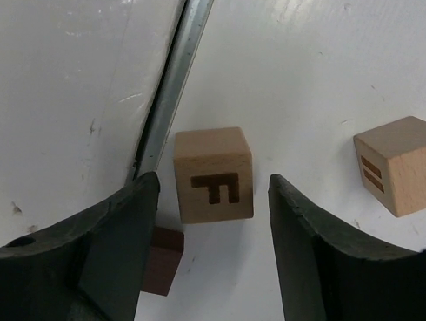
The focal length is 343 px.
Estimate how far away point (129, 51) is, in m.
0.138
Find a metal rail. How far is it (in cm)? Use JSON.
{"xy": [187, 36], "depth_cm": 14.2}
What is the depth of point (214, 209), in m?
0.137
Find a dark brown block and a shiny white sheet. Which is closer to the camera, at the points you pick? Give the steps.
Dark brown block: at (163, 259), depth ≈ 16.2 cm
Shiny white sheet: at (44, 62), depth ≈ 13.6 cm
Depths: 13.6 < 16.2
Closer to the camera: shiny white sheet
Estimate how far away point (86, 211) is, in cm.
10.1
